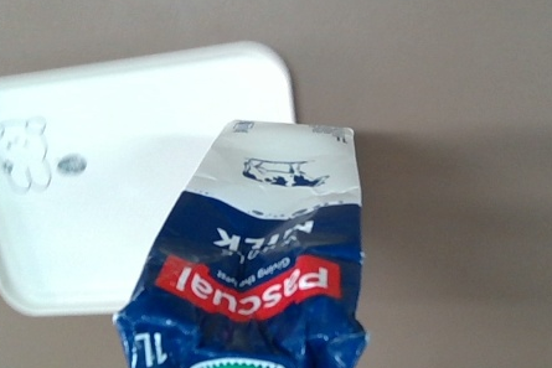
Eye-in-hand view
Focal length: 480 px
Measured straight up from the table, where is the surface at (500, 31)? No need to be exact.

It's 0 centimetres up.

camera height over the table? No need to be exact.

The camera is at 38 centimetres.

